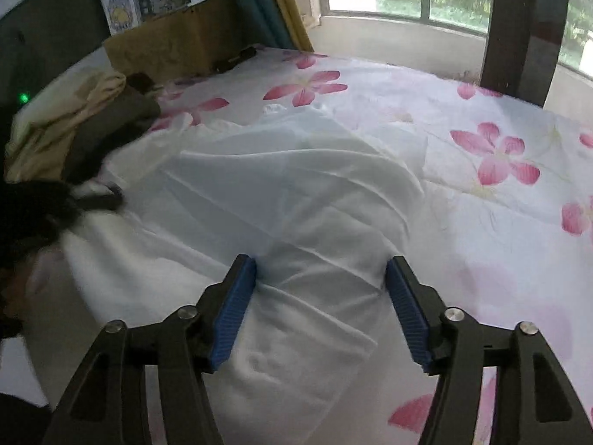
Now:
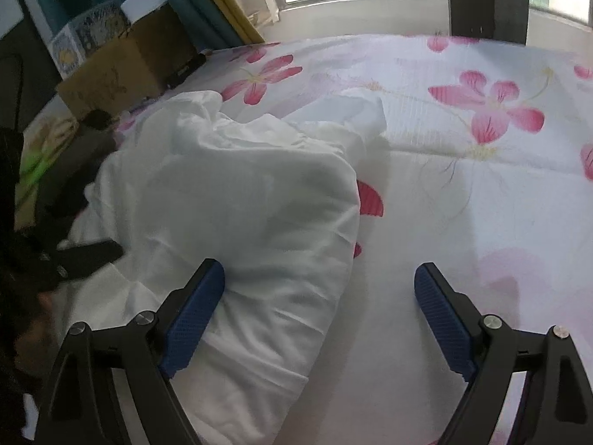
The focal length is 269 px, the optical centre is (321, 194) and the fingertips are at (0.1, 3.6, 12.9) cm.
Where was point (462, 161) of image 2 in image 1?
[465, 195]
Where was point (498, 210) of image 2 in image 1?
[485, 238]
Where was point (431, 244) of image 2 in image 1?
[429, 254]
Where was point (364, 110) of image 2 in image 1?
[412, 143]
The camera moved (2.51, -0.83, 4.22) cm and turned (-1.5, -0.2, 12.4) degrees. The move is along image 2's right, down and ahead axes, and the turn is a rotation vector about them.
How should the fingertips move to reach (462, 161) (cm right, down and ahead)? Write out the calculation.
Match in image 1: (465, 195)
Lens distortion: too large to triangulate
Depth ≈ 15.2 cm
Right of the camera ≈ 8.9 cm
Down from the camera ≈ -2.1 cm
Offset = (right, down, depth) − fingertips = (8.9, -2.1, 15.2) − (0.1, 3.6, 12.9) = (8.8, -5.7, 2.3) cm
Is that point where the fingertips would close? no
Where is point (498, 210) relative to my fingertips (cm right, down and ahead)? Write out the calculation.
Match in image 1: (485, 238)
Lens distortion: too large to triangulate
Depth ≈ 12.5 cm
Right of the camera ≈ 9.8 cm
Down from the camera ≈ 0.9 cm
Offset = (right, down, depth) − fingertips = (9.8, 0.9, 12.5) − (0.1, 3.6, 12.9) = (9.7, -2.7, -0.4) cm
Is that point where the fingertips would close? no
